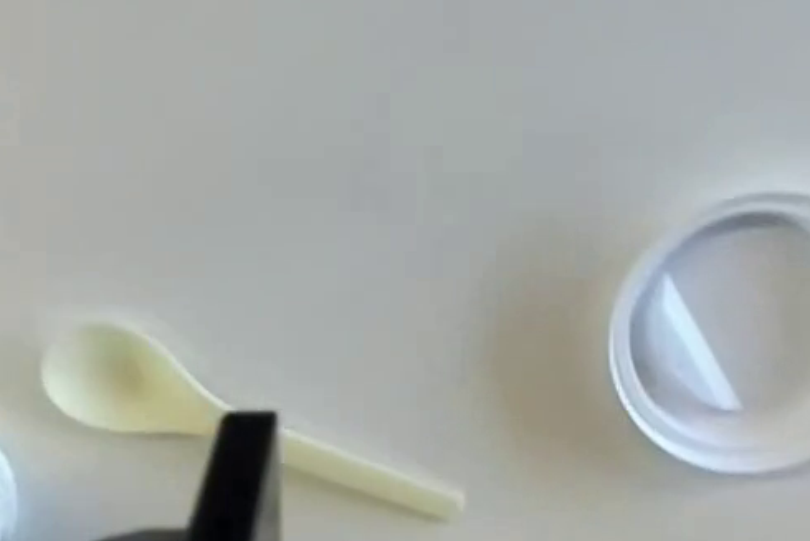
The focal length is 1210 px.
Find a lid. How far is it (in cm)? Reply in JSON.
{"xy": [756, 306], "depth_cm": 40.2}
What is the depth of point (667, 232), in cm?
38.8
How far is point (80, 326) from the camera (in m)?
0.39
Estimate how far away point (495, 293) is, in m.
0.40
